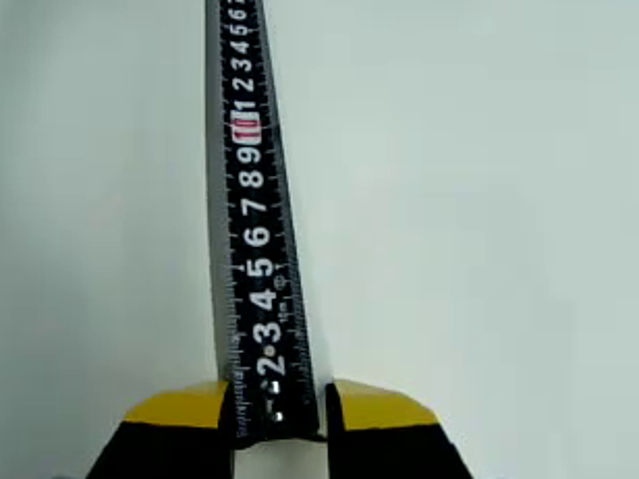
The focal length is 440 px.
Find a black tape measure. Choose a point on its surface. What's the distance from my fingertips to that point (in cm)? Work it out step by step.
Where the fingertips would meet: pixel (281, 378), depth ≈ 12.5 cm
Black tape measure: pixel (254, 247), depth ≈ 13.5 cm
Forward = object depth − fingertip depth = 13.5 − 12.5 = 1.0 cm
Right of the fingertips ≈ -0.8 cm
Down from the fingertips ≈ -4.0 cm
Distance = √(forward² + right² + down²) = √(1.0² + (-0.8)² + (-4.0)²) = 4.2 cm
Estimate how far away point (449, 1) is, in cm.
21.3
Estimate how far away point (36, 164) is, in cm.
15.7
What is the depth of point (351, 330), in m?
0.14
